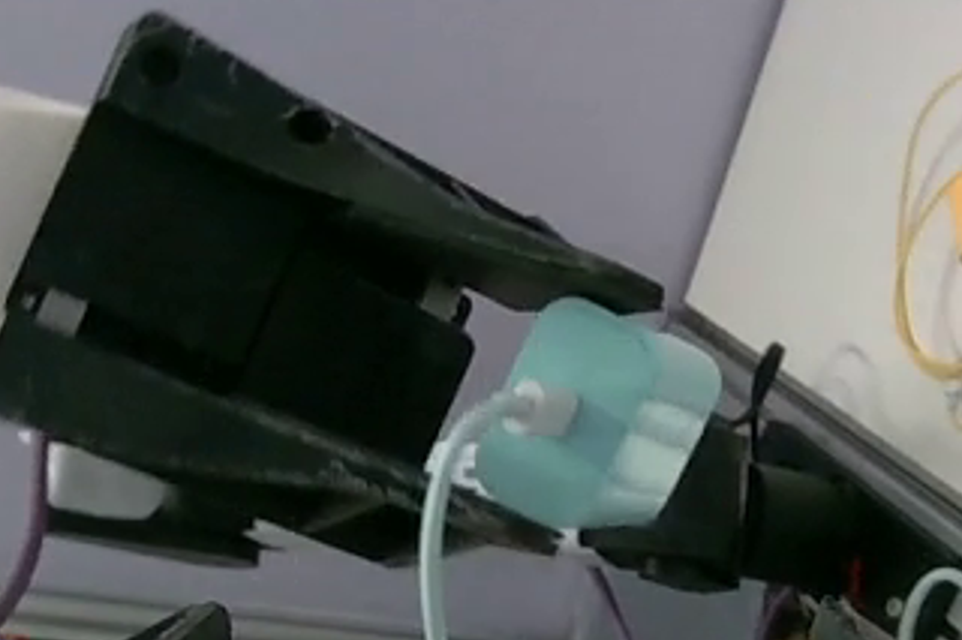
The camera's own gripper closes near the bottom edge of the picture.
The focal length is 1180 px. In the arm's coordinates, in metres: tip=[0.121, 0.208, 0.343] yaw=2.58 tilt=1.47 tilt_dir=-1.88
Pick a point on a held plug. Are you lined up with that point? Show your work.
Held plug: pixel (596, 431)
Going straight down, the gripper lands: right of the image
Offset right in the image ≈ -0.039 m
Offset up in the image ≈ 0.051 m
Image right, in the arm's axes = (cos(yaw), sin(yaw)) = (cos(2.58), sin(2.58)) = (-0.846, 0.533)
Image up, in the arm's axes = (-sin(yaw), cos(yaw)) = (-0.533, -0.846)
Move = offset right * image right + offset up * image up = -0.039 * (-0.846, 0.533) + 0.051 * (-0.533, -0.846) = (0.006, -0.064) m
Target = tip + move = (0.121, 0.208) + (0.006, -0.064) = (0.127, 0.144) m
Length of the move = sqrt(0.006^2 + (-0.064)^2) = 0.064 m
Lined up (within 0.02 m)? 0.064 >= 0.02, so no
